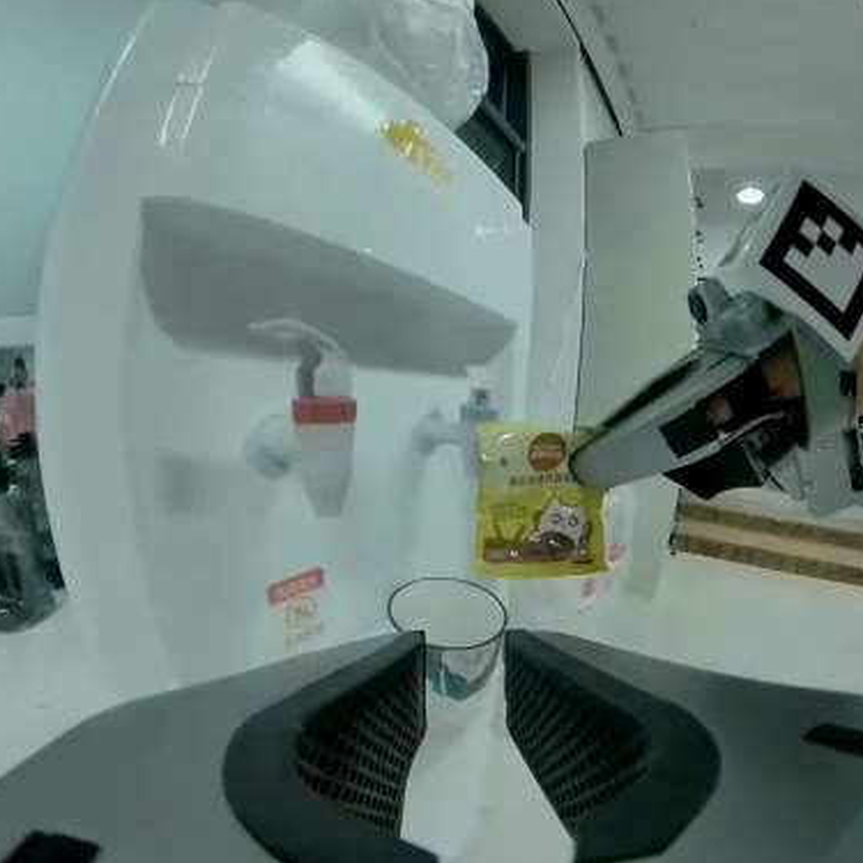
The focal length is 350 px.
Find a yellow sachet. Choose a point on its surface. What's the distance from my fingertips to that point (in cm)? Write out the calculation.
Where the fingertips would meet: at (491, 624), depth ≈ 11.0 cm
Yellow sachet: at (537, 507), depth ≈ 20.6 cm
Ahead = object depth - fingertip depth = 20.6 - 11.0 = 9.6 cm
Right of the fingertips ≈ 3.4 cm
Down from the fingertips ≈ -2.8 cm
Straight-line distance = sqrt(ahead^2 + right^2 + down^2) = sqrt(9.6^2 + 3.4^2 + (-2.8)^2) = 10.6 cm
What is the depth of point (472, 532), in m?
0.318
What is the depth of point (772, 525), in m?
1.692
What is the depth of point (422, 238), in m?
0.167
